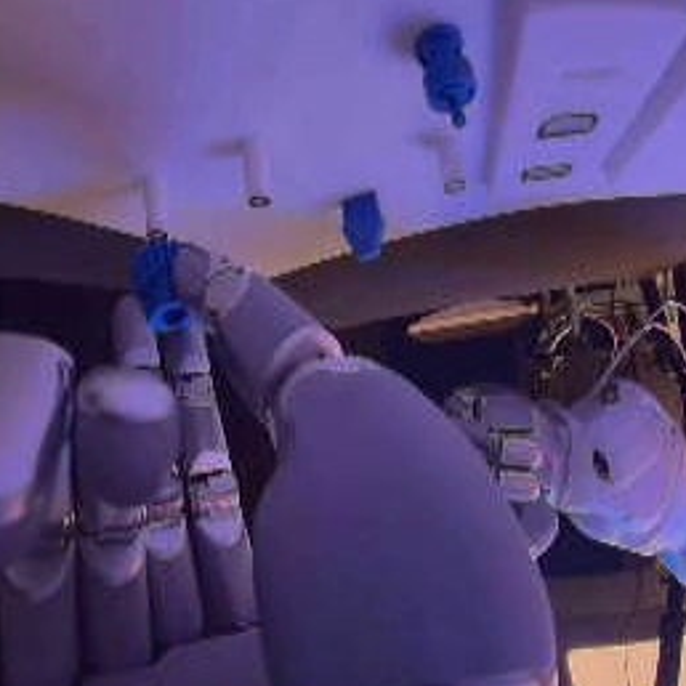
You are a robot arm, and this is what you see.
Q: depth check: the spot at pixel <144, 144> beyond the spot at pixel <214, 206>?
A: No.
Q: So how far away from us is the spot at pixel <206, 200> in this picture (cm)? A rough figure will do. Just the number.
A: 15
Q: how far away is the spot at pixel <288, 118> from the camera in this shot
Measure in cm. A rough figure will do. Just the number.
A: 11
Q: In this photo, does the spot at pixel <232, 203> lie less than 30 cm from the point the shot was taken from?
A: Yes.
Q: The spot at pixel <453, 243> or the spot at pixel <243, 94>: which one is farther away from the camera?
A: spot at pixel <453, 243>
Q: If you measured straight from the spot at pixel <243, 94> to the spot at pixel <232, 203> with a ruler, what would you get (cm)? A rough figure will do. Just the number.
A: 6
